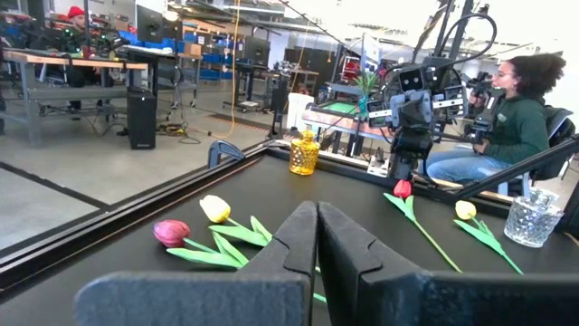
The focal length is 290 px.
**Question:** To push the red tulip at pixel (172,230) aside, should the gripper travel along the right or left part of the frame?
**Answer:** left

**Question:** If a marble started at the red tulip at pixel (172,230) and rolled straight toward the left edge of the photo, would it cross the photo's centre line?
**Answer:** no

